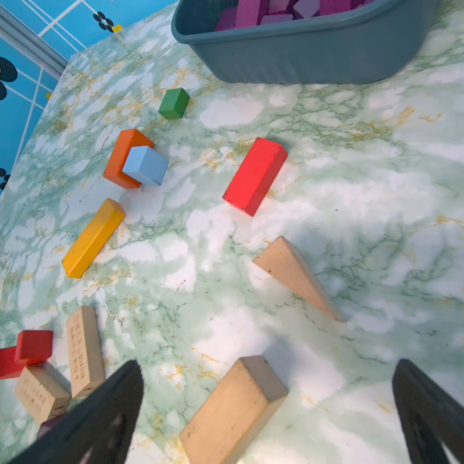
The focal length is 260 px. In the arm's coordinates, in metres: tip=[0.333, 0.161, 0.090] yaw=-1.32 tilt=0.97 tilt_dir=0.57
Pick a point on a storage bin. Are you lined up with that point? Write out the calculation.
Storage bin: at (358, 45)
Going straight down, the gripper lands at: (316, 367)
Error right in the picture ≈ 0.057 m
Error up in the picture ≈ 0.184 m
Picture right, in the arm's axes = (cos(yaw), sin(yaw)) = (cos(-1.32), sin(-1.32)) = (0.248, -0.969)
Picture up, in the arm's axes = (-sin(yaw), cos(yaw)) = (0.969, 0.248)
Move = error right · picture right + error up · picture up = 0.057 · (0.248, -0.969) + 0.184 · (0.969, 0.248) = (0.192, -0.010) m
New position = tip + move = (0.333, 0.161) + (0.192, -0.010) = (0.525, 0.151) m
Length of the move = √(0.192² + (-0.010)²) = 0.192 m
Lined up (within 0.02 m)? 0.192 ≥ 0.02, so no
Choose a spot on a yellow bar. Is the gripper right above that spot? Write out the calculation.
Yellow bar: at (100, 229)
Going straight down, the gripper lands at: (316, 367)
Error right in the picture ≈ -0.232 m
Error up in the picture ≈ 0.126 m
Picture right, in the arm's axes = (cos(yaw), sin(yaw)) = (cos(-1.32), sin(-1.32)) = (0.248, -0.969)
Picture up, in the arm's axes = (-sin(yaw), cos(yaw)) = (0.969, 0.248)
Move = error right · picture right + error up · picture up = -0.232 · (0.248, -0.969) + 0.126 · (0.969, 0.248) = (0.065, 0.256) m
New position = tip + move = (0.333, 0.161) + (0.065, 0.256) = (0.398, 0.417) m
Length of the move = √(0.065² + 0.256²) = 0.264 m
Lined up (within 0.02 m)? 0.264 ≥ 0.02, so no
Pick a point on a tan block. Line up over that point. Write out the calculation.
Tan block: at (84, 348)
Going straight down, the gripper lands at: (316, 367)
Error right in the picture ≈ -0.213 m
Error up in the picture ≈ 0.010 m
Picture right, in the arm's axes = (cos(yaw), sin(yaw)) = (cos(-1.32), sin(-1.32)) = (0.248, -0.969)
Picture up, in the arm's axes = (-sin(yaw), cos(yaw)) = (0.969, 0.248)
Move = error right · picture right + error up · picture up = -0.213 · (0.248, -0.969) + 0.010 · (0.969, 0.248) = (-0.043, 0.209) m
New position = tip + move = (0.333, 0.161) + (-0.043, 0.209) = (0.290, 0.370) m
Length of the move = √((-0.043)² + 0.209²) = 0.213 m
Lined up already (within 0.02 m)? 0.213 ≥ 0.02, so no
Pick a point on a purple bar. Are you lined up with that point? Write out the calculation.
Purple bar: at (226, 18)
Going straight down, the gripper lands at: (316, 367)
Error right in the picture ≈ -0.063 m
Error up in the picture ≈ 0.323 m
Picture right, in the arm's axes = (cos(yaw), sin(yaw)) = (cos(-1.32), sin(-1.32)) = (0.248, -0.969)
Picture up, in the arm's axes = (-sin(yaw), cos(yaw)) = (0.969, 0.248)
Move = error right · picture right + error up · picture up = -0.063 · (0.248, -0.969) + 0.323 · (0.969, 0.248) = (0.297, 0.141) m
New position = tip + move = (0.333, 0.161) + (0.297, 0.141) = (0.630, 0.302) m
Length of the move = √(0.297² + 0.141²) = 0.329 m
Lined up (within 0.02 m)? 0.329 ≥ 0.02, so no
